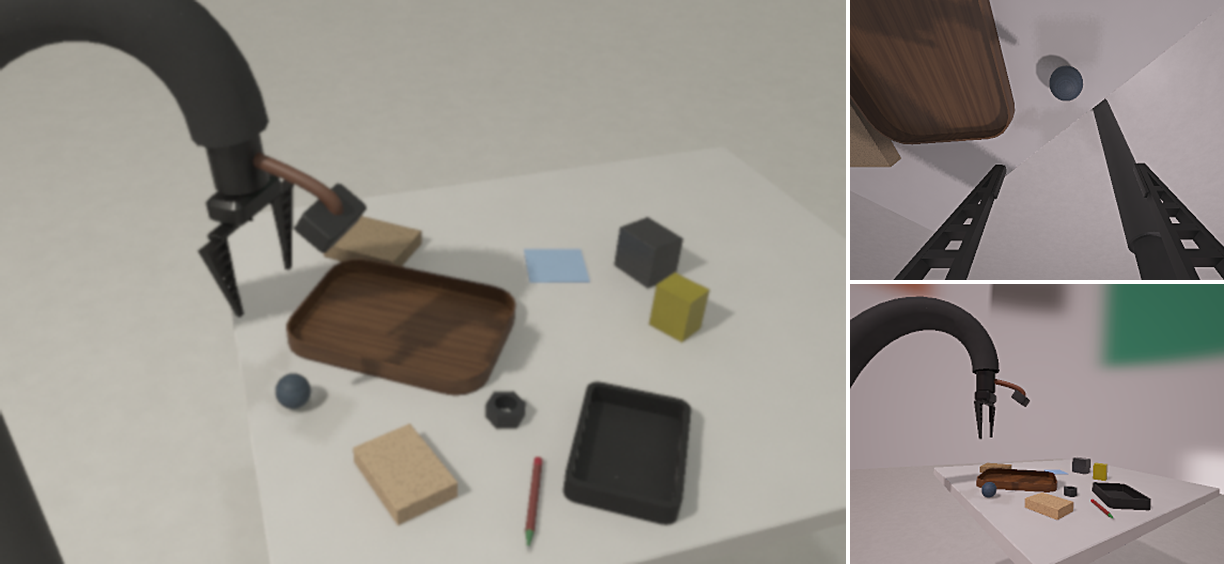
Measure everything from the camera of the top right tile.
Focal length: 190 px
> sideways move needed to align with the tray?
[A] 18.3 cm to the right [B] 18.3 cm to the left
[B]
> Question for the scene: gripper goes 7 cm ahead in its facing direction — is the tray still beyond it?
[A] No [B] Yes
[B]
